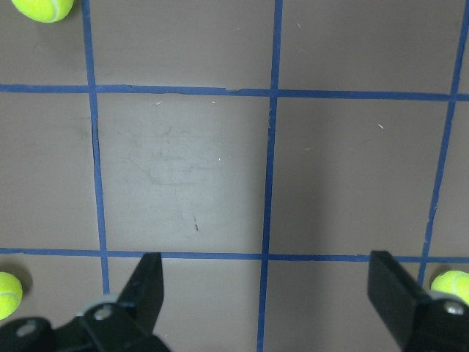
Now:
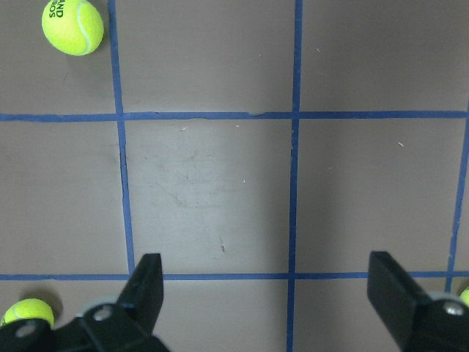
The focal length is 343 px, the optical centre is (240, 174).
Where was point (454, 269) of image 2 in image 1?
[429, 255]
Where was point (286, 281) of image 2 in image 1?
[259, 261]
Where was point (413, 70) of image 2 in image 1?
[396, 49]
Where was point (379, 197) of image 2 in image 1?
[356, 180]
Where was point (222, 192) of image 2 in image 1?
[197, 170]
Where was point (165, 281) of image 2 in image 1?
[138, 259]
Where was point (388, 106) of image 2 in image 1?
[368, 87]
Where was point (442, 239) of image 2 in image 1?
[418, 225]
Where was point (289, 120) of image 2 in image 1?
[267, 98]
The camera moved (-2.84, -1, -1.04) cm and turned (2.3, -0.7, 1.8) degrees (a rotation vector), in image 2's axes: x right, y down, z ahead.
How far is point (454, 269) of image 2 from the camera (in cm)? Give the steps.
Same point in image 1: (429, 255)
Lens distortion: small
Without the rotation = (429, 255) rotated by (-2.3, 0.7, -1.8) degrees = (439, 264)
Parallax in x = 439 - 454 = -15 px
Pixels from centre = 439 - 240 = 199 px
Depth = (focal length * move right - pixels from centre * move ahead) / parallax = (343 * (-2.84) - 199 * (-1.04)) / (-15) = (-974.12 - (-206.96)) / (-15) = -767.16 / (-15) = 51.1 cm
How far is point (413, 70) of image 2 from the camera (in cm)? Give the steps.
Same point in image 1: (396, 49)
Lens distortion: small
Without the rotation = (396, 49) rotated by (-2.3, 0.7, -1.8) degrees = (395, 59)
Parallax in x = 395 - 413 = -18 px
Pixels from centre = 395 - 240 = 155 px
Depth = (focal length * move right - pixels from centre * move ahead) / parallax = (343 * (-2.84) - 155 * (-1.04)) / (-18) = (-974.12 - (-161.2)) / (-18) = -812.92 / (-18) = 45.2 cm
